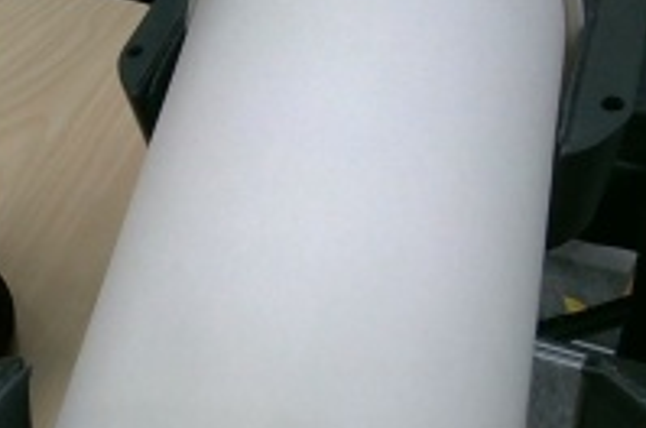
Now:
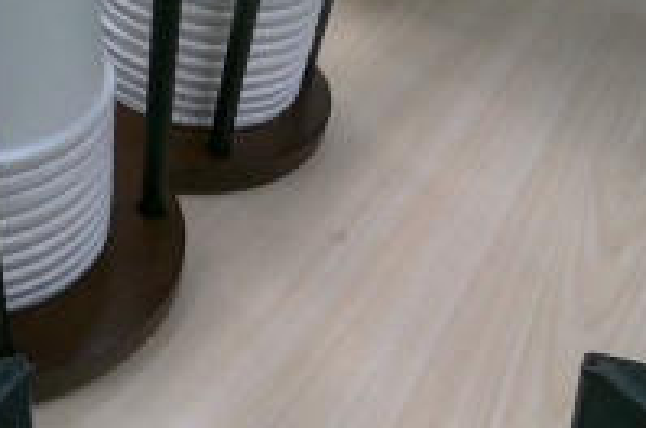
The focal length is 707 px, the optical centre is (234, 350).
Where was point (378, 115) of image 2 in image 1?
[76, 307]
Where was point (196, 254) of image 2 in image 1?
out of view
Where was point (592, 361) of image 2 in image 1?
on the gripper
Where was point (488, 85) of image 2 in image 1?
hidden
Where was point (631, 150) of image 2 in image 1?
hidden
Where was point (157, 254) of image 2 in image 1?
out of view
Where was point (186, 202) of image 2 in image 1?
out of view
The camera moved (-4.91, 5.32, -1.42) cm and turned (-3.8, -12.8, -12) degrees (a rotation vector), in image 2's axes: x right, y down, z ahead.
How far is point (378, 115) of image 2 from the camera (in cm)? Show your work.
In image 1: (76, 307)
Lens distortion: small
With the camera's turn undone = (76, 307) rotated by (3.8, 12.8, 12) degrees = (252, 246)
Parallax in y = 246 − 115 = 131 px
Pixels from centre = 246 − 350 = -104 px
Depth = (focal length × move down − pixels from centre × move ahead) / parallax = (707 × 5.32 − (-104) × (-1.42)) / 131 = (3761.24 − 147.68) / 131 = 3613.56 / 131 = 27.6 cm
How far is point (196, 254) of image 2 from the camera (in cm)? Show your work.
In image 1: out of view, so can't triangulate
Depth ≈ 20.8 cm
